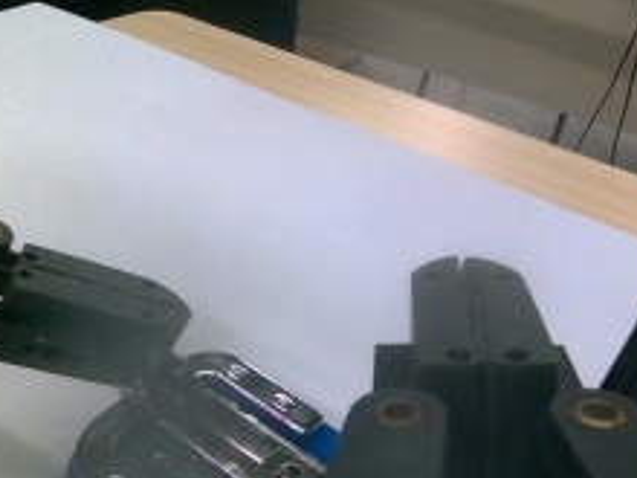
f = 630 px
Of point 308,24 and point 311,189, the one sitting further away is point 308,24.
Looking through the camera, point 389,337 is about 8.6 inches away.
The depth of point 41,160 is 12.2 inches.
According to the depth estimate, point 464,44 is 53.8 inches from the camera.
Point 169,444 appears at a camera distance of 6.4 inches.
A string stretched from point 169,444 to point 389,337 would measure 3.4 inches.
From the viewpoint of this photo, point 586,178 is 13.9 inches away.
